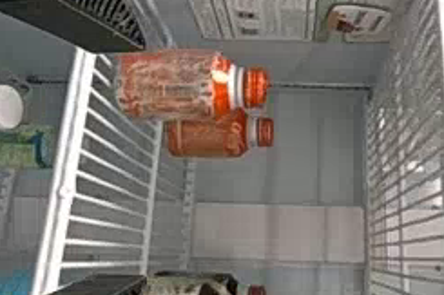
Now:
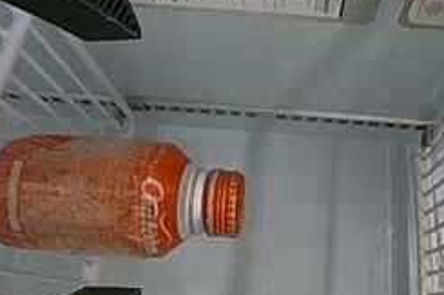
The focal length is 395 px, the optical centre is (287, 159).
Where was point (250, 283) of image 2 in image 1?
[275, 180]
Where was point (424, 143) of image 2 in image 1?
[369, 97]
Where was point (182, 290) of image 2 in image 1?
[238, 185]
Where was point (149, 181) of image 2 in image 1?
[234, 123]
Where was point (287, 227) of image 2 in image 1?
[293, 148]
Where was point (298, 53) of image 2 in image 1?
[294, 55]
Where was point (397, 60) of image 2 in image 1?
[345, 56]
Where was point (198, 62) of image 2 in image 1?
[241, 61]
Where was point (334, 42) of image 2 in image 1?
[312, 50]
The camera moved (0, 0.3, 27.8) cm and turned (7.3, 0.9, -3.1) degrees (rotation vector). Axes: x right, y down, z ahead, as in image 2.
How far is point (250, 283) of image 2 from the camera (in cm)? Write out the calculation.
Same point in image 1: (275, 180)
Lens distortion: small
Without the rotation = (275, 180) rotated by (-7.3, -0.9, 3.1) degrees = (266, 230)
Disparity in y = 230 - 283 = -53 px
Pixels from centre = 230 - 159 = 71 px
Depth = (focal length * move down - pixels from centre * move ahead) / disparity = (395 * 0.3 - 71 * 27.8) / (-53) = (118.5 - 1973.8) / (-53) = -1855.3 / (-53) = 35.0 cm
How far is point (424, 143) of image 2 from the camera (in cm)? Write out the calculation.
Same point in image 1: (369, 97)
Lens distortion: small
Without the rotation = (369, 97) rotated by (-7.3, -0.9, 3.1) degrees = (364, 152)
Disparity in x = 364 - 424 = -60 px
Pixels from centre = 364 - 287 = 77 px
Depth = (focal length * move right - pixels from centre * move ahead) / disparity = (395 * 0 - 77 * 27.8) / (-60) = (0 - 2140.6) / (-60) = -2140.6 / (-60) = 35.7 cm
